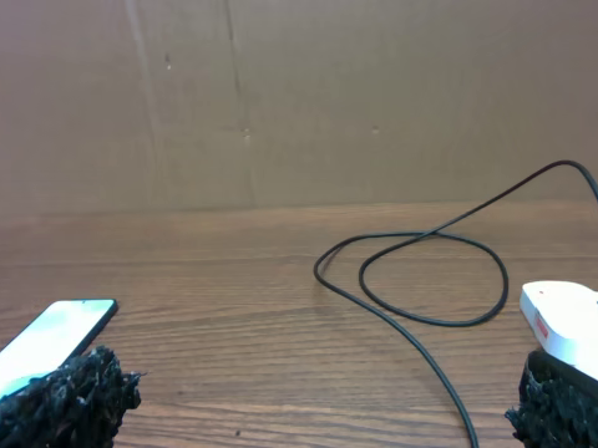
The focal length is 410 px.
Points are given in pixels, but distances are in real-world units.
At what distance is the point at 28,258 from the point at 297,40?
0.476m

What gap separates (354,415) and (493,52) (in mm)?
478

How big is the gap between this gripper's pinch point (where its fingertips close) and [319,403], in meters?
0.232

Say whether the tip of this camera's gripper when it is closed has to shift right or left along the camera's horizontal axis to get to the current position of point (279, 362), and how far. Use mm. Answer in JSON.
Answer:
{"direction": "left", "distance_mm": 22}

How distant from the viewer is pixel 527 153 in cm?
55.7

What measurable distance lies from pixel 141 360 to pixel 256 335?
103 millimetres

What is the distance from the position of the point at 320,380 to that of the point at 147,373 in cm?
15.0

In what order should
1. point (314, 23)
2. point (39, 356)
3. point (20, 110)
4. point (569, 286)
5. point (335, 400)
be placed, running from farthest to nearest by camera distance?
point (20, 110) → point (314, 23) → point (39, 356) → point (569, 286) → point (335, 400)

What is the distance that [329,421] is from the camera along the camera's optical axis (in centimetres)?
28.9

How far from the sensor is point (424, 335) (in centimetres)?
35.4

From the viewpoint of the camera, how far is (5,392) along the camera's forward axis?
1.128ft

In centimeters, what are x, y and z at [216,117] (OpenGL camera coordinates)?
(-12.1, 15.8, -60.7)

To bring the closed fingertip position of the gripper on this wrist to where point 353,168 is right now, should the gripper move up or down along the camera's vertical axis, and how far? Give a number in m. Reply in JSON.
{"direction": "up", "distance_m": 0.118}

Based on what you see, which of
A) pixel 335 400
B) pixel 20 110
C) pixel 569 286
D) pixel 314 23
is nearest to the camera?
pixel 335 400

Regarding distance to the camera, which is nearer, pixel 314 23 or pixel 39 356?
pixel 39 356

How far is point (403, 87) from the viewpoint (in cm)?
54.9

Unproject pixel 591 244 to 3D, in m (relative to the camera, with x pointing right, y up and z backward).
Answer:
(0.344, -0.024, -0.451)

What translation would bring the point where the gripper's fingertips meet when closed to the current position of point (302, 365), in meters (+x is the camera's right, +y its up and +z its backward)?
(-0.003, -0.084, -0.246)

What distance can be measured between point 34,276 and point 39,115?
10.70 inches

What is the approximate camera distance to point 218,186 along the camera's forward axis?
65.3 centimetres

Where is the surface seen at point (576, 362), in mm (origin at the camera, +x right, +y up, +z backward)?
(194, -97, -269)

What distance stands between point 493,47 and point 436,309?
360 mm

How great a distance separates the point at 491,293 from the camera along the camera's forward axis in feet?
1.292

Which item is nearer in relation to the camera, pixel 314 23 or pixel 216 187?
pixel 314 23

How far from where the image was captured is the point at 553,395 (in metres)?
0.078

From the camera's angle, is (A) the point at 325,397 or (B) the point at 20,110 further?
(B) the point at 20,110

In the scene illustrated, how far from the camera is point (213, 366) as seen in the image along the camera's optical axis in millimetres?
353
